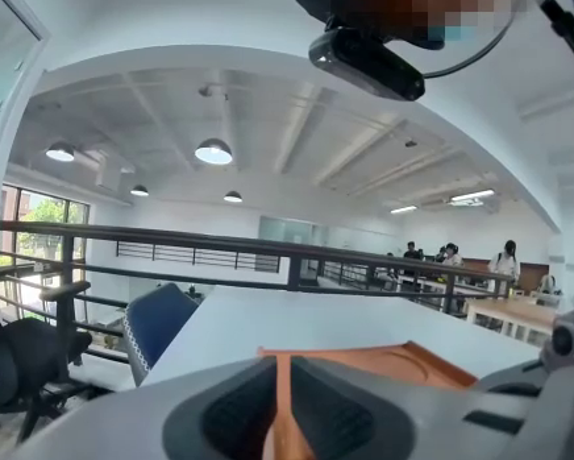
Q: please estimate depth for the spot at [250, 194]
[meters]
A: The spot at [250, 194] sits about 6.381 meters away.
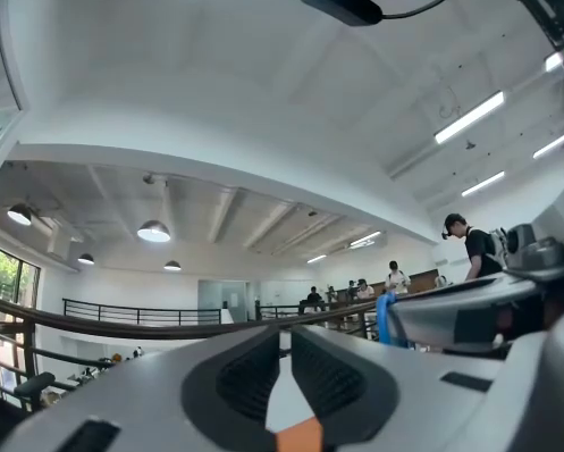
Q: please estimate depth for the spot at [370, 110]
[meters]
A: The spot at [370, 110] sits about 2.326 meters away.
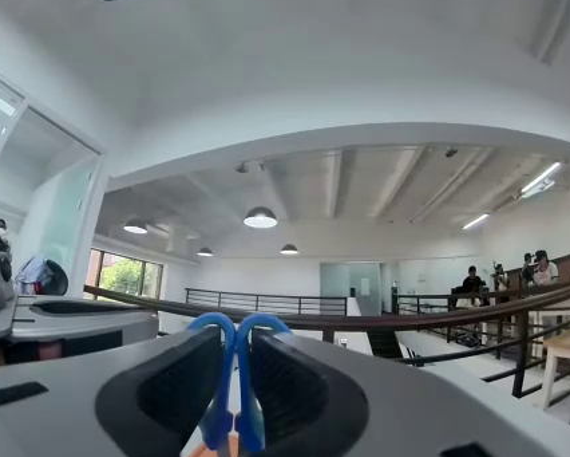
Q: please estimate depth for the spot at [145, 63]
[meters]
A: The spot at [145, 63] sits about 1.698 meters away.
